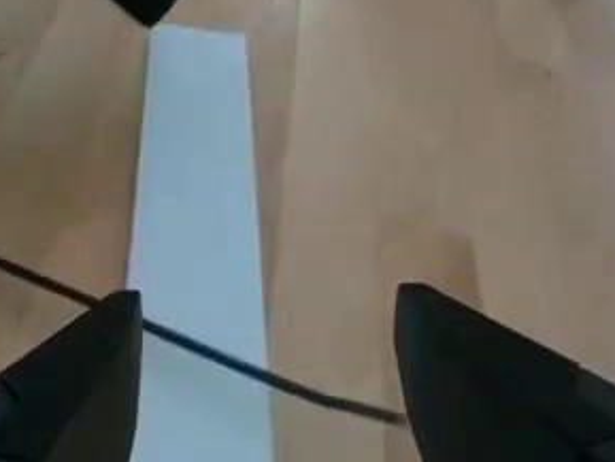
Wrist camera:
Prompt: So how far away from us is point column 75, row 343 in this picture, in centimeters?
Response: The depth is 8.1 cm.

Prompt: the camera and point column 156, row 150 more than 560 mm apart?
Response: No

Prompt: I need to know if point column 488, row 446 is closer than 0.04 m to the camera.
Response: No

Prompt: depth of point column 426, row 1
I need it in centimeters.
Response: About 45.8 cm.

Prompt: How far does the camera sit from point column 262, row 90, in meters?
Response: Its depth is about 0.351 m.

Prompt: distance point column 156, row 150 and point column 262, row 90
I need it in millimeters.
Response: The distance is about 75 mm.

